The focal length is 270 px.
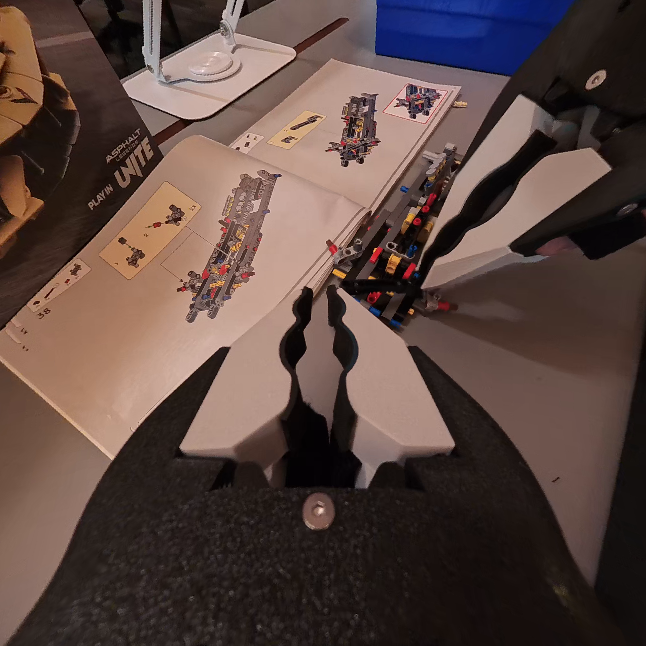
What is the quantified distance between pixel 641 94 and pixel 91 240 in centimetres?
35.5

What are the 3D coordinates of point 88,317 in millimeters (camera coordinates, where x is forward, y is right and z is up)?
(219, -189, 5)

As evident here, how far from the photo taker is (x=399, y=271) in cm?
21.0

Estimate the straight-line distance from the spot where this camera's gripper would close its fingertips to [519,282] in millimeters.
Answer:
177

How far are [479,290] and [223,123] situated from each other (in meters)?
0.356

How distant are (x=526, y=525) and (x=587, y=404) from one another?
0.613ft

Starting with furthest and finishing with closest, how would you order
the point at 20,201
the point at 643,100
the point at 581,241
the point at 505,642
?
1. the point at 20,201
2. the point at 581,241
3. the point at 643,100
4. the point at 505,642

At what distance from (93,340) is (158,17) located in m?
0.359

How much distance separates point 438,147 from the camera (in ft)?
0.998

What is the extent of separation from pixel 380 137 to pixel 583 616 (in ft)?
1.233

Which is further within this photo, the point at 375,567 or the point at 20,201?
the point at 20,201

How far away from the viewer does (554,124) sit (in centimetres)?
12.9

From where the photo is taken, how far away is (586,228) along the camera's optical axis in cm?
11.7

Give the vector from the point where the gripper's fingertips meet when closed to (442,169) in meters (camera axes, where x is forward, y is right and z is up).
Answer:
(0.083, 0.104, 0.119)

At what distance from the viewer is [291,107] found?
346 millimetres

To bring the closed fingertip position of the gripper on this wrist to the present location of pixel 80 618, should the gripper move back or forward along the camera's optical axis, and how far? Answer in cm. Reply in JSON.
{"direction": "back", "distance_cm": 11.4}

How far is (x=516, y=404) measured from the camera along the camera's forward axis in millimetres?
181

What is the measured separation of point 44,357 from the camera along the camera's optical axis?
0.671 feet

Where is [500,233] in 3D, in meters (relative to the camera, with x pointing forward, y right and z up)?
(0.132, 0.087, 0.044)

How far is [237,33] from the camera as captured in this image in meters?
0.449

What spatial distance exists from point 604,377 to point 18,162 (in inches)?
17.26

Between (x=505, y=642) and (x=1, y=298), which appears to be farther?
(x=1, y=298)

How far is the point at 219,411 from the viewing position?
7.3 centimetres

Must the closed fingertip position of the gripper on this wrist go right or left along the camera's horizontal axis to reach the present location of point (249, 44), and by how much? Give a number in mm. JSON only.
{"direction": "left", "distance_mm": 117}

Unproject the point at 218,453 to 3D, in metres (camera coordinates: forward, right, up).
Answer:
(0.063, -0.024, -0.030)

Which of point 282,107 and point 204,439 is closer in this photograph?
point 204,439

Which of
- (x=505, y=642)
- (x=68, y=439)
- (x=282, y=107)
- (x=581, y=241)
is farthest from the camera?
(x=282, y=107)
